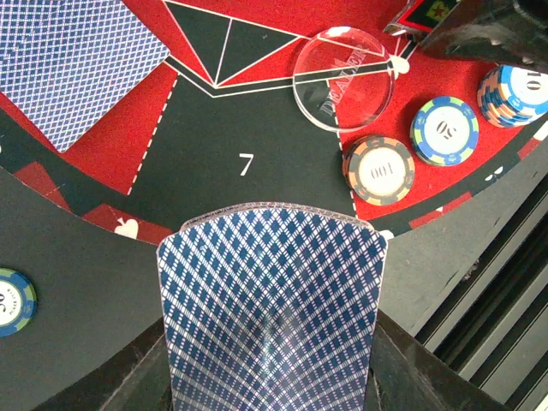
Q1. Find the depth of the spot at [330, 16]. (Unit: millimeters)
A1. Estimated at 202 mm.

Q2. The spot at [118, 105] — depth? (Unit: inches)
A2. Roughly 7.7 in from the viewpoint.

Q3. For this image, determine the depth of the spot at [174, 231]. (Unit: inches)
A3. Looks like 7.9 in.

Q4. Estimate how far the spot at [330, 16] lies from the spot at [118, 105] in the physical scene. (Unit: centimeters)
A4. Close to 13.8 cm.

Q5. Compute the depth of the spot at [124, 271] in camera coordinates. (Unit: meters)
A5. Maybe 0.200 m.

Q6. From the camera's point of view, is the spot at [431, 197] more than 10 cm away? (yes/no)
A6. Yes.

